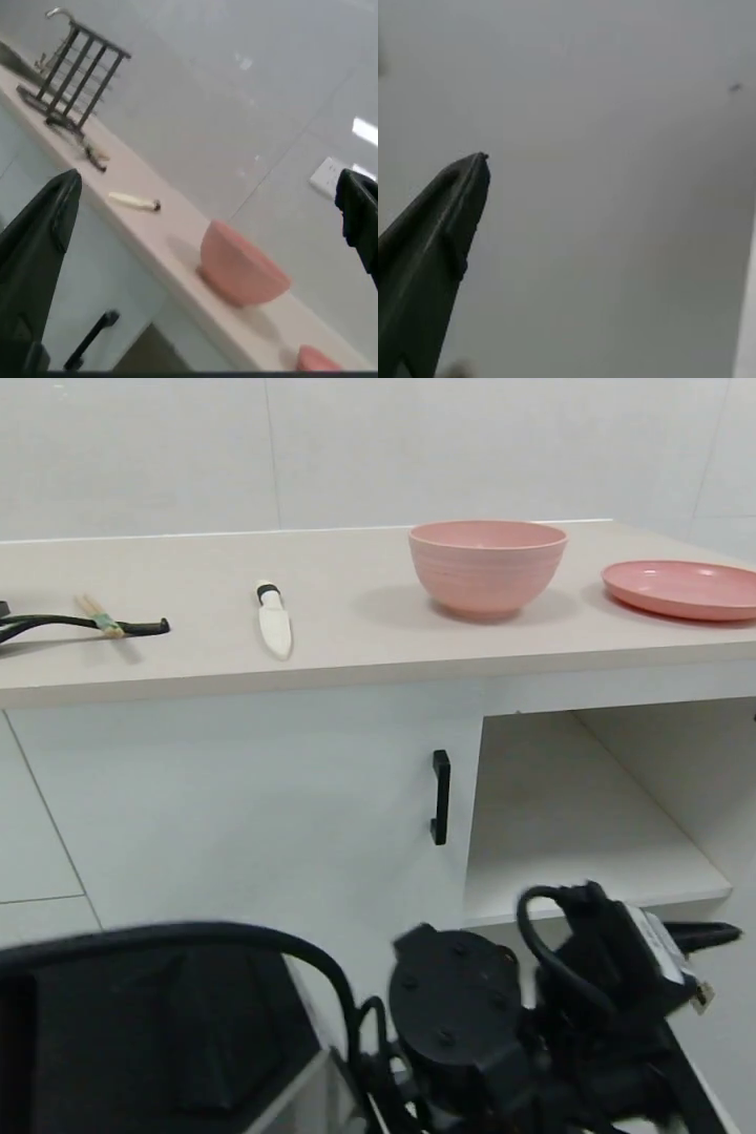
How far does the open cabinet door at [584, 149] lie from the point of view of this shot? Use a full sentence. Looking through the camera, the open cabinet door at [584, 149] is about 49 centimeters away.
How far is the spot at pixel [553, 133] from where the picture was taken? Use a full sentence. The depth of the spot at pixel [553, 133] is 48 centimeters.
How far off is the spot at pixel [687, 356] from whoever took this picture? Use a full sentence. The spot at pixel [687, 356] has a depth from the camera of 65 centimeters.
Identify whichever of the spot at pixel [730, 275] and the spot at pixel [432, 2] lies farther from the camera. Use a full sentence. Measured from the camera, the farther of the spot at pixel [730, 275] and the spot at pixel [432, 2] is the spot at pixel [730, 275].
